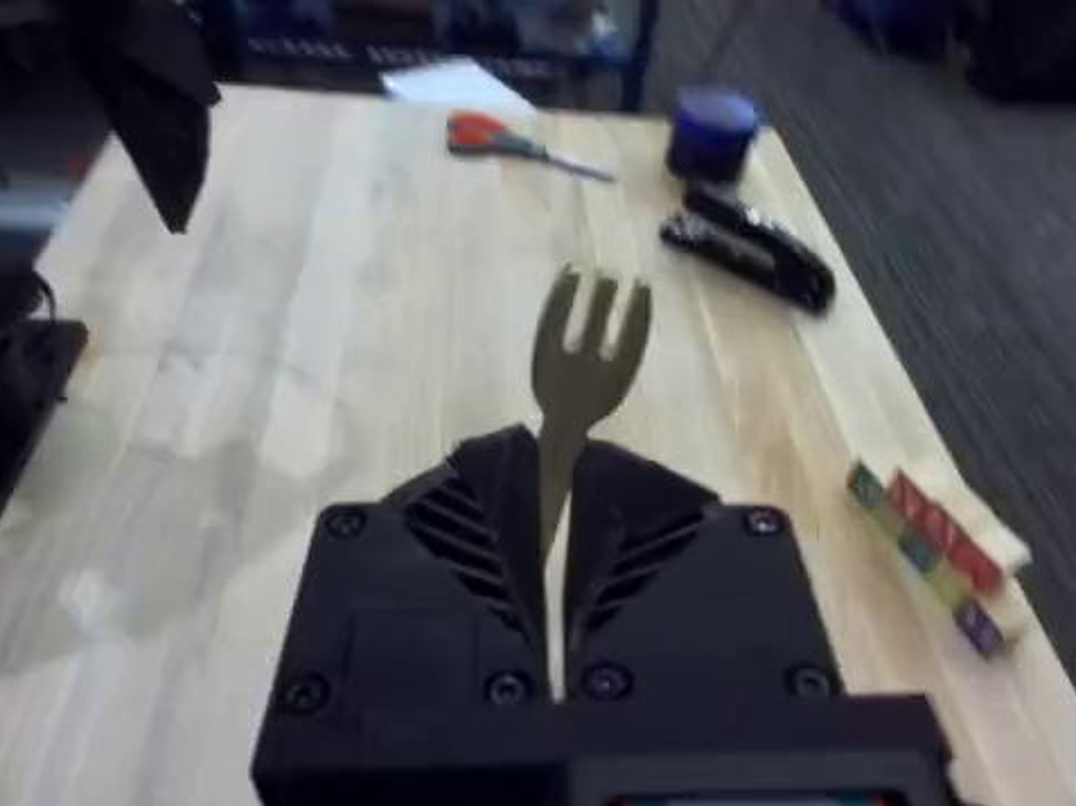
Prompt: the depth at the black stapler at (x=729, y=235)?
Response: It's roughly 818 millimeters from the lens.

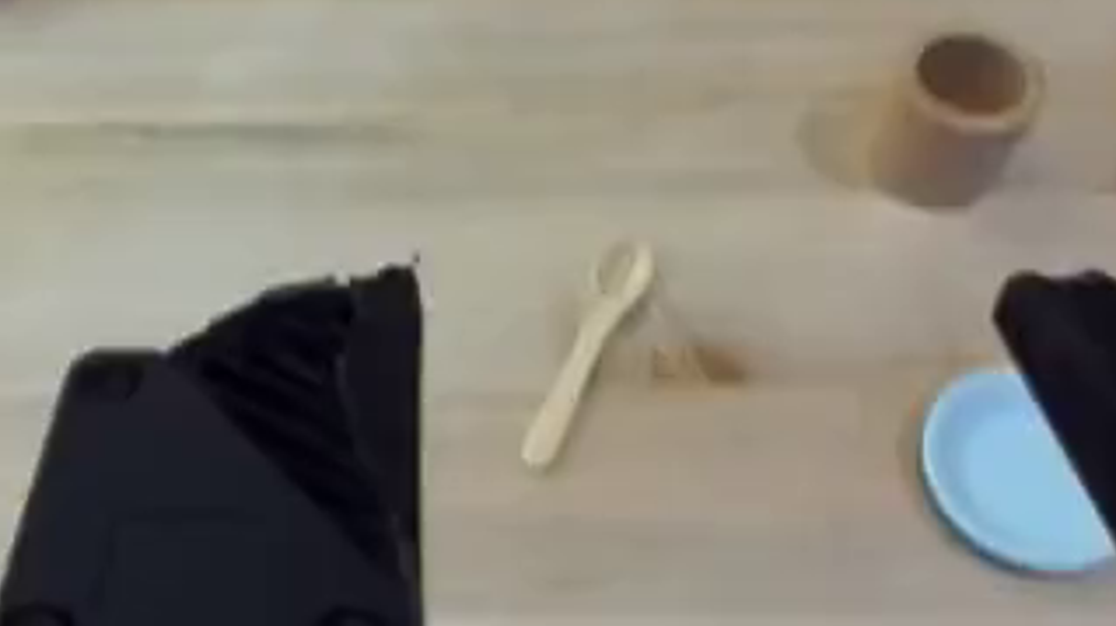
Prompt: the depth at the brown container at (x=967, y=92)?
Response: It's roughly 537 millimeters from the lens.

